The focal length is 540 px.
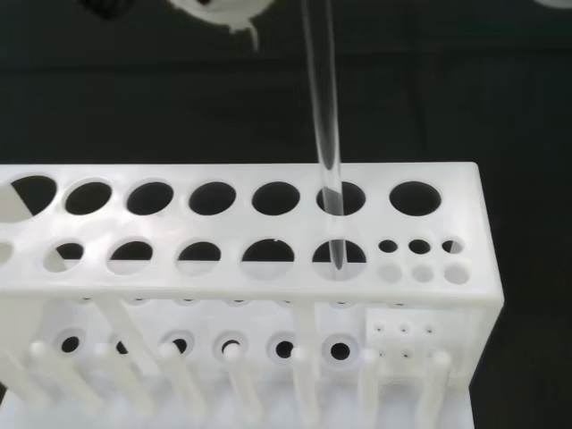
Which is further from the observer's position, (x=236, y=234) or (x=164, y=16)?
(x=164, y=16)

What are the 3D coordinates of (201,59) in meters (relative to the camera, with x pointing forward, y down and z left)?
(0.462, -0.132, 0.073)

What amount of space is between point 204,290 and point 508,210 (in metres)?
0.21

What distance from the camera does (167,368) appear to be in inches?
8.76

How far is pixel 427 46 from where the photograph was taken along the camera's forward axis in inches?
17.64

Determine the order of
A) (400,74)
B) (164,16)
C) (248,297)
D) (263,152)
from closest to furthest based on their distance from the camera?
(248,297) → (263,152) → (400,74) → (164,16)

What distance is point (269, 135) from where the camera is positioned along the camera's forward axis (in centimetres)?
39.5

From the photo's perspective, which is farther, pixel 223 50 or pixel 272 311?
pixel 223 50

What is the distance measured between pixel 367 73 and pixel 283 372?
0.26 m

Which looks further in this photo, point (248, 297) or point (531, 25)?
point (531, 25)

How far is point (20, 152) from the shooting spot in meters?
0.40

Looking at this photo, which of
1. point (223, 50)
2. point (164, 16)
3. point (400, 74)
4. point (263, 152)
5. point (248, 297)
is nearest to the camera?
point (248, 297)

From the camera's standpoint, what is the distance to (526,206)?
13.18 inches

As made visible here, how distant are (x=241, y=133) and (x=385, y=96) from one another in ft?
0.37

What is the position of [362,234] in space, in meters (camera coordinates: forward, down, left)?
(0.221, 0.008, -0.030)

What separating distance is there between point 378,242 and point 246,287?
0.06 meters

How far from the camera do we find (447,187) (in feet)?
0.76

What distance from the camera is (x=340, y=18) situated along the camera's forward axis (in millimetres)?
484

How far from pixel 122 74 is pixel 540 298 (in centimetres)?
35.5

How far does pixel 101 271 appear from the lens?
0.22 metres

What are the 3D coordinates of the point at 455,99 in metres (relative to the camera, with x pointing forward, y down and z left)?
(0.404, -0.085, -0.123)

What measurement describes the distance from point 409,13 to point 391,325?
31.6cm

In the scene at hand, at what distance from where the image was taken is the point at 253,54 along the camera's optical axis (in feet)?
1.51
